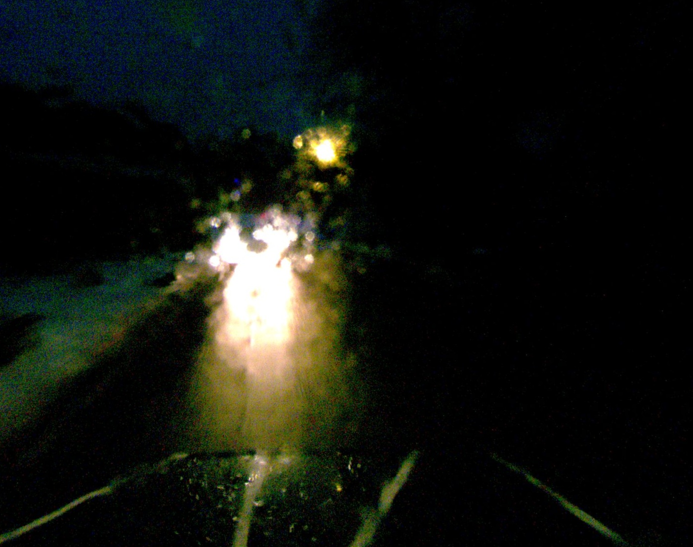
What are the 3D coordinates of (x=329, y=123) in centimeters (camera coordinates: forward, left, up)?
(1292, 48, 437)

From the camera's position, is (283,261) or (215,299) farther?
(283,261)

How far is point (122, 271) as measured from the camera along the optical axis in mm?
13468

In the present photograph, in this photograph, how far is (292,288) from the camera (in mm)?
9198

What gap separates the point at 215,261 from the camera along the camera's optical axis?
18.3 meters

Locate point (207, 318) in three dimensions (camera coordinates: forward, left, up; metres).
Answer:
(7.81, 2.47, -0.81)

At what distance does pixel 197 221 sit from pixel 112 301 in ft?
65.9

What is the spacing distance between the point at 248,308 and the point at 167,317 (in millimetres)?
1574

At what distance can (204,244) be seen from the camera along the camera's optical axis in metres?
28.5

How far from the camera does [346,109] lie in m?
12.5

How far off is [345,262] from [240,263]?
4.00 m

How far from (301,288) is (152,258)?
44.2 ft

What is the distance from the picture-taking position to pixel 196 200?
1090 inches

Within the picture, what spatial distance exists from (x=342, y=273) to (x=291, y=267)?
5.98 ft

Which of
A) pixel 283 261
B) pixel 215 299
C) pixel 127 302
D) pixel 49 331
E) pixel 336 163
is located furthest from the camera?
pixel 336 163

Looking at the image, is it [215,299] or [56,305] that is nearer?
[56,305]

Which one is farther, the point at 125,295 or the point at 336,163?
the point at 336,163

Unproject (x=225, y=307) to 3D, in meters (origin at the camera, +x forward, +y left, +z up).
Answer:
(8.86, 2.42, -0.70)

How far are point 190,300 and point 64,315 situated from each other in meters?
2.65

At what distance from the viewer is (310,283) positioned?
385 inches

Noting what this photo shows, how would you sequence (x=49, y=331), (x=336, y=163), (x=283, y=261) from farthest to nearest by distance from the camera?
(x=336, y=163)
(x=283, y=261)
(x=49, y=331)

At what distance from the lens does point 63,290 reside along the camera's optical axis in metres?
9.74

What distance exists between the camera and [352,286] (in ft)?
31.8
